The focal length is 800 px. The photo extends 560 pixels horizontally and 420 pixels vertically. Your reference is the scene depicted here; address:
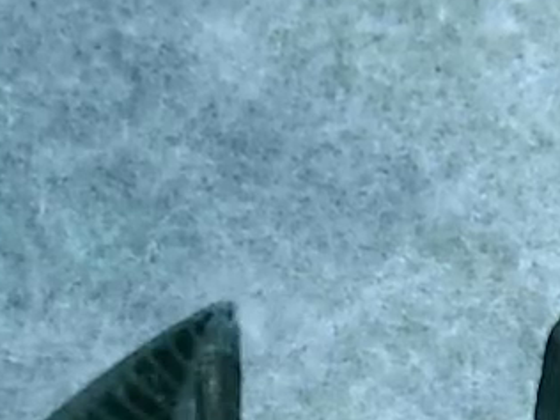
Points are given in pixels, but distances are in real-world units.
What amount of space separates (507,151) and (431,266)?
0.027 m

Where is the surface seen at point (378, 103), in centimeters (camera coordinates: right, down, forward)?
(1.9, -2.0, 15.1)

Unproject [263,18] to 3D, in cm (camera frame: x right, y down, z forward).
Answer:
(-0.3, -3.6, 15.0)

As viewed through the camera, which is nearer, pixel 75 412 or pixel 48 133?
pixel 75 412

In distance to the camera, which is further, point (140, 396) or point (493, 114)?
point (493, 114)

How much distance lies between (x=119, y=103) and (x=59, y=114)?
1.1cm

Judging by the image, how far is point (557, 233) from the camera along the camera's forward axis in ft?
0.500

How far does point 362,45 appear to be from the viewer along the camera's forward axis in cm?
15.1

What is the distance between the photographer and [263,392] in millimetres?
150

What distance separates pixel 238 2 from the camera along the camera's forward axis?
0.492 ft

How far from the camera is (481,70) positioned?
0.499 ft

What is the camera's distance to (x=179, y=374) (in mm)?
110

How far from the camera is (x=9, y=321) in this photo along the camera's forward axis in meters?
0.148

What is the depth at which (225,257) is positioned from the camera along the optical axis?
150mm

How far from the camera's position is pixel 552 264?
0.499ft

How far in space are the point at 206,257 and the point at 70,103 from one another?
0.038 metres

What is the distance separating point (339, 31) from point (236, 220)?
0.135 feet

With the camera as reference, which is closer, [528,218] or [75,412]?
[75,412]

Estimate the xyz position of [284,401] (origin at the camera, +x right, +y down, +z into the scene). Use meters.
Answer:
(0.001, 0.035, 0.150)

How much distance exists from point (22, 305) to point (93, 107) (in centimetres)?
3.8

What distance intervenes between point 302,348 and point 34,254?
52 millimetres
